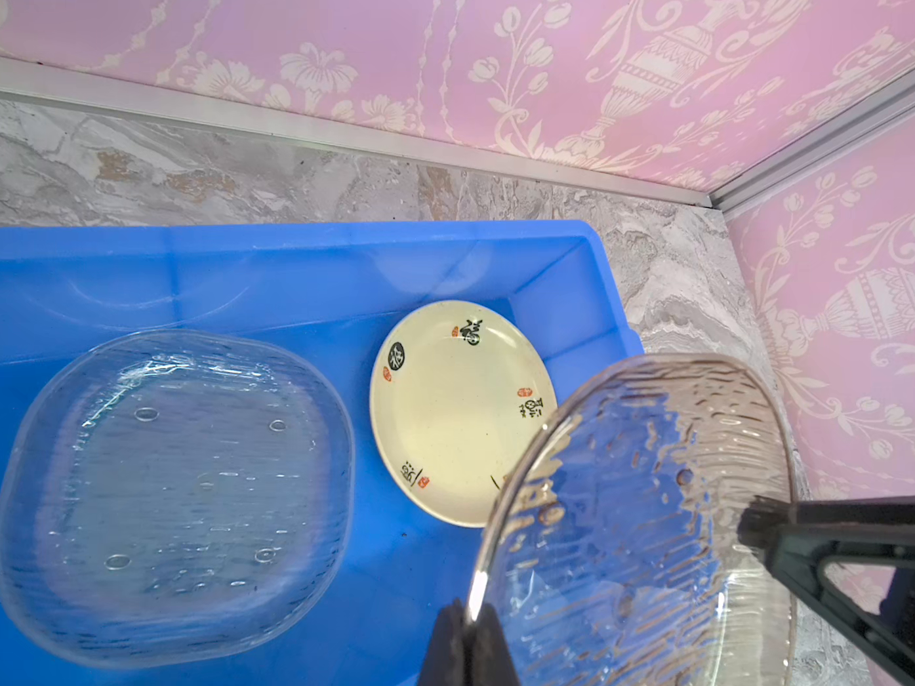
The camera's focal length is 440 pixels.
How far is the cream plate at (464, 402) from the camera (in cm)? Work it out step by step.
Real span ≈ 14.5 cm
Edge pixels: (401, 487), (504, 318)
Span in pixels = √((504 - 401)² + (487 - 318)²) = 198 px
Distance = focal length × real span / span in pixels = 440 × 14.5 / 198 = 32.2 cm
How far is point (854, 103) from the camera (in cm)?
52.0
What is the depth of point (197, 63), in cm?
28.5
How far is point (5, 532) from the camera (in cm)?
17.7
